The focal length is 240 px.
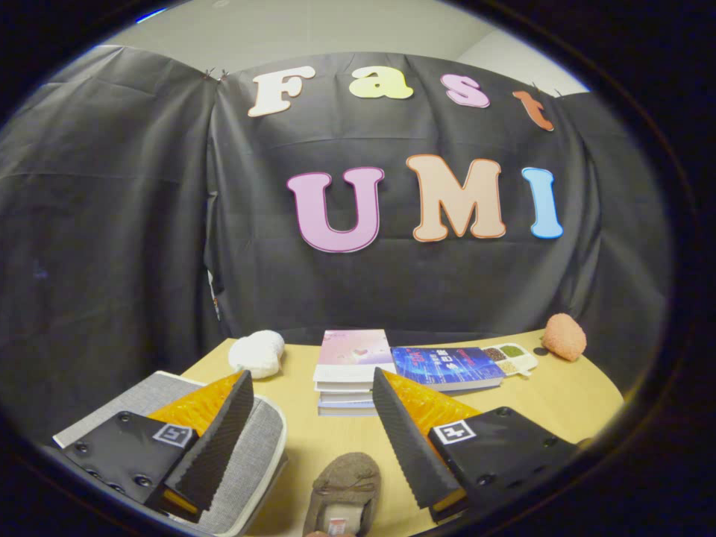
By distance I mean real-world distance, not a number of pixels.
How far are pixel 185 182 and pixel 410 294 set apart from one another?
0.90 m

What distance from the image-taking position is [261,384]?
48.9 cm

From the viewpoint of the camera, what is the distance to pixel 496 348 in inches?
24.08

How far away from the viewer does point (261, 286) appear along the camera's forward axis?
0.84 metres

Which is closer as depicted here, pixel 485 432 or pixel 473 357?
pixel 485 432

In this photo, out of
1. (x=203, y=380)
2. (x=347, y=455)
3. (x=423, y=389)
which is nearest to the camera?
(x=423, y=389)

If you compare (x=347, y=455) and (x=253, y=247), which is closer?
(x=347, y=455)

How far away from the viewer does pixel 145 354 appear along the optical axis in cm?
45.6

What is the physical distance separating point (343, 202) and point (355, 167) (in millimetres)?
145

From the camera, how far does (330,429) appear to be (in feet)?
1.17

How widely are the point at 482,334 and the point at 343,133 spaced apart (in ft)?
3.24

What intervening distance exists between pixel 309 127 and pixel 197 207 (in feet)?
1.70

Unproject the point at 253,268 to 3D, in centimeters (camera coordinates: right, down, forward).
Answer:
(-37.5, -0.4, 83.0)

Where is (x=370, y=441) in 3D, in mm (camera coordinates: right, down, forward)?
(37, 344, 324)

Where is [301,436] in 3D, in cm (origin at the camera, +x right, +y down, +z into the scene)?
(-8.7, 34.7, 33.1)

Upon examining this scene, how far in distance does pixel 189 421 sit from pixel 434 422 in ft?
0.34

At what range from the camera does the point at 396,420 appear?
0.09 meters

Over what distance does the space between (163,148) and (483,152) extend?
109.3 cm

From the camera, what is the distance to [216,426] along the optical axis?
0.215ft

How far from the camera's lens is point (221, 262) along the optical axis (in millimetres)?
817

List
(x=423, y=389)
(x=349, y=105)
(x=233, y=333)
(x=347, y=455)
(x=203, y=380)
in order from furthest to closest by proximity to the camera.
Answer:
(x=233, y=333) → (x=349, y=105) → (x=203, y=380) → (x=347, y=455) → (x=423, y=389)

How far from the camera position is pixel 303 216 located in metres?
0.80

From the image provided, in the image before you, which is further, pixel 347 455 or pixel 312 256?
pixel 312 256
